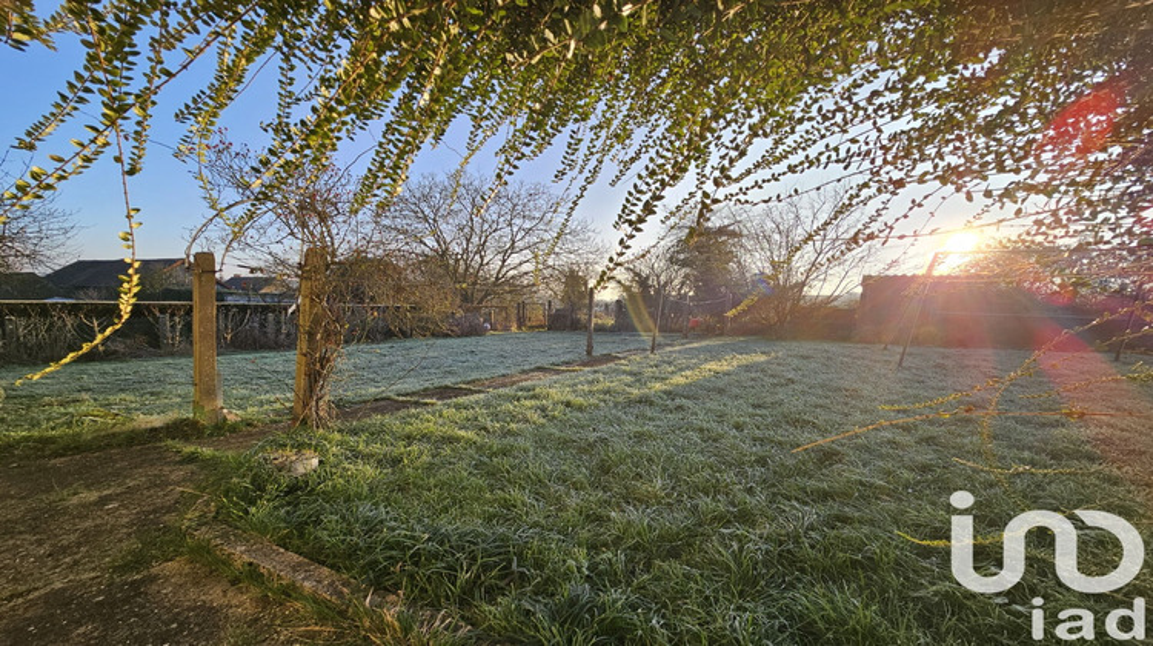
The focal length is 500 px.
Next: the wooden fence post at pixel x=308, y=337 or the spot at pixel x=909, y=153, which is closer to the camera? The spot at pixel x=909, y=153.
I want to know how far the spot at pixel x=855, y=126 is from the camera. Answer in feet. Roughly 7.8 ft.
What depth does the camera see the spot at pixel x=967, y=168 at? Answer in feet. Roughly 7.5 ft.
